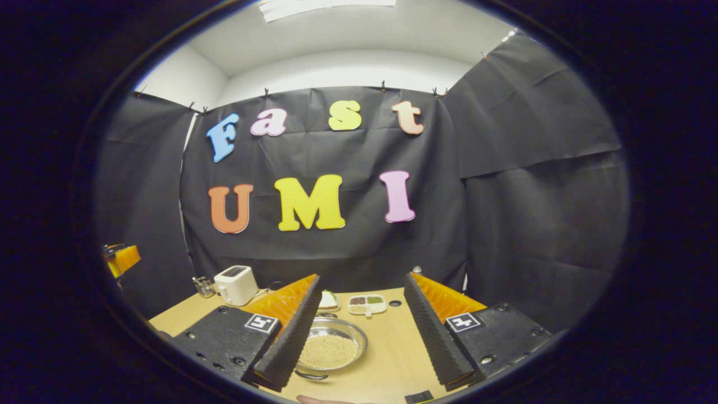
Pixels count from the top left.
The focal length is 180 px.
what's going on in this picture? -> a two-jawed gripper is held over a wooden table with a metal pan and some kitchen items, in front of black curtains with colourful letters on them.
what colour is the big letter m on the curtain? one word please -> yellow
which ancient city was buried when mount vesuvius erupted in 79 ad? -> pompeii
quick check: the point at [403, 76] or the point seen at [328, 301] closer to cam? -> The point at [403, 76] and the point seen at [328, 301] differ in depth, and the closer of them is the point seen at [328, 301].
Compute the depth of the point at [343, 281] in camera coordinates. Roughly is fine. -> Seen from the camera, the point at [343, 281] lies at a depth of 912 mm.
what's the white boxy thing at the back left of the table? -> it looks like a toaster.
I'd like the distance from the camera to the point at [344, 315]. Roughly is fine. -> Seen from the camera, the point at [344, 315] lies at a depth of 594 mm.
